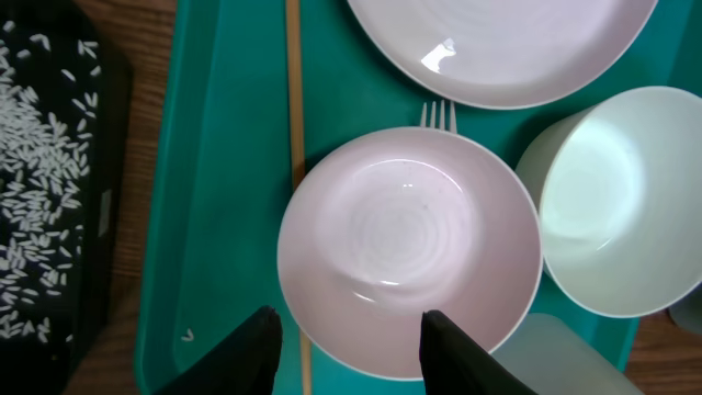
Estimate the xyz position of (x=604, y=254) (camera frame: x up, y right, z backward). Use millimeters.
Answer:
(-36, 163, -228)

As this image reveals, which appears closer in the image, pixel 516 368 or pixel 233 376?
pixel 233 376

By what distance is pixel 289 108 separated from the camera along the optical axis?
19.4 centimetres

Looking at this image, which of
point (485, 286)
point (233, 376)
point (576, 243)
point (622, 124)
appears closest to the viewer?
point (233, 376)

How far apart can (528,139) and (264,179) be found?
158 mm

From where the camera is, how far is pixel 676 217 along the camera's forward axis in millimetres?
212

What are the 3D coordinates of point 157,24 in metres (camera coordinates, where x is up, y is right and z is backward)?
(0.090, -0.101, -0.183)

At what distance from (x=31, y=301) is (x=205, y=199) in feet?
0.357

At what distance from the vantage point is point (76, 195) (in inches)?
7.37

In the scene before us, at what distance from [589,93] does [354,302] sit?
19.0 centimetres

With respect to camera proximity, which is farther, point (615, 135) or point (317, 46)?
point (615, 135)

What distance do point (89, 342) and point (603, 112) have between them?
30.7 cm

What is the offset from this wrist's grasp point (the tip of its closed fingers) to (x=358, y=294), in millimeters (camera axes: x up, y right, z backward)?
(-20, 4, -105)

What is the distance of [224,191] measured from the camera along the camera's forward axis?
19.7cm

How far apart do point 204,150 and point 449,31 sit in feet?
0.491

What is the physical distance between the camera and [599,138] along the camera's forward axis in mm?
219

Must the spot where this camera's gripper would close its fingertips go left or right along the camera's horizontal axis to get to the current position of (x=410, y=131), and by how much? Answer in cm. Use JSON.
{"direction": "right", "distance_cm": 2.6}

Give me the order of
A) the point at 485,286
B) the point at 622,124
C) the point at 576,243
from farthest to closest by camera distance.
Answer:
the point at 576,243 > the point at 622,124 > the point at 485,286

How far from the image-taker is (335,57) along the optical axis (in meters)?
0.194

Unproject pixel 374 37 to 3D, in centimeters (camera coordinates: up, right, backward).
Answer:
(8.1, 1.1, -17.9)

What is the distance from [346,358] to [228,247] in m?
0.088

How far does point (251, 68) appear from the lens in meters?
0.189

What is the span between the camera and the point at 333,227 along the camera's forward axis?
194 millimetres

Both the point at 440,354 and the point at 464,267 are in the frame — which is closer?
the point at 440,354

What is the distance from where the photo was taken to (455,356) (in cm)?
6.8

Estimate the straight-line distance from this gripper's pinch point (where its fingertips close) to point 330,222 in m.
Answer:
0.100

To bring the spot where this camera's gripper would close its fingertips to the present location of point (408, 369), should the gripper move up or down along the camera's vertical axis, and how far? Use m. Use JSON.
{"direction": "down", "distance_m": 0.050}
